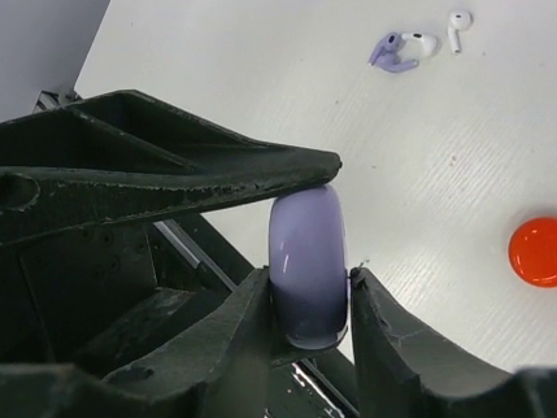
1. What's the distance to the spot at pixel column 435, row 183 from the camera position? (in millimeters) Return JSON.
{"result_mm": 394}
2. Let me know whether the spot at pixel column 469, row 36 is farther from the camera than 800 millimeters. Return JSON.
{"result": false}
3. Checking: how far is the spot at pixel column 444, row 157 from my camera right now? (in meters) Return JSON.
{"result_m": 0.390}
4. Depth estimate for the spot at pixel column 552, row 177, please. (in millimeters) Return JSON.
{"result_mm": 345}
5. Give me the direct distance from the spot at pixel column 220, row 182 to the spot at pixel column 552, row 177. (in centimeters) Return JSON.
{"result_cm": 30.0}
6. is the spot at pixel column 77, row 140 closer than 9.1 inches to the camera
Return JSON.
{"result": true}
